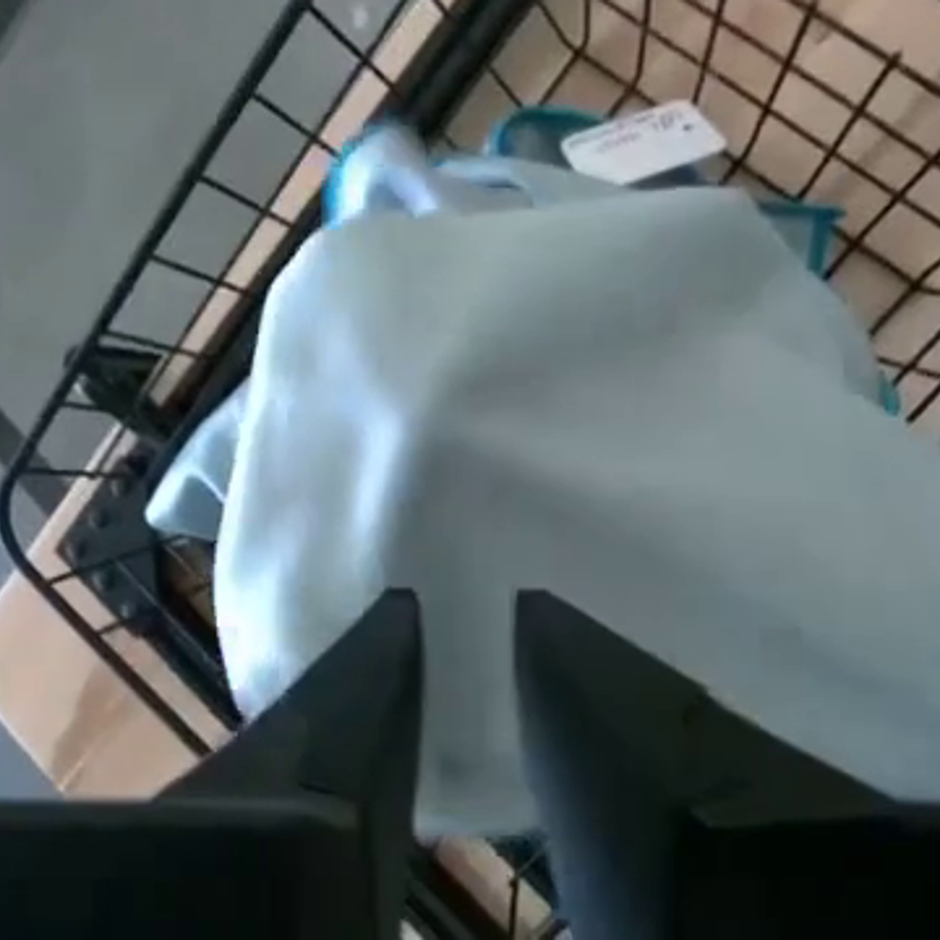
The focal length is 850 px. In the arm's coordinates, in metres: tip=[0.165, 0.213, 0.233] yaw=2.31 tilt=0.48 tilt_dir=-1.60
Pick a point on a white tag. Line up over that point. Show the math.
White tag: at (654, 142)
Where the gripper would land: (632, 514)
Gap right in the image ≈ 0.010 m
Gap up in the image ≈ 0.130 m
Image right, in the arm's axes = (cos(yaw), sin(yaw)) = (cos(2.31), sin(2.31)) = (-0.674, 0.739)
Image up, in the arm's axes = (-sin(yaw), cos(yaw)) = (-0.739, -0.674)
Move = gap right * image right + gap up * image up = 0.010 * (-0.674, 0.739) + 0.130 * (-0.739, -0.674) = (-0.103, -0.080) m
Goal = tip + move = (0.165, 0.213) + (-0.103, -0.080) = (0.062, 0.133) m
Distance to move = sqrt((-0.103)^2 + (-0.080)^2) = 0.130 m
Already lined up (within 0.02 m)? 0.130 >= 0.02, so no
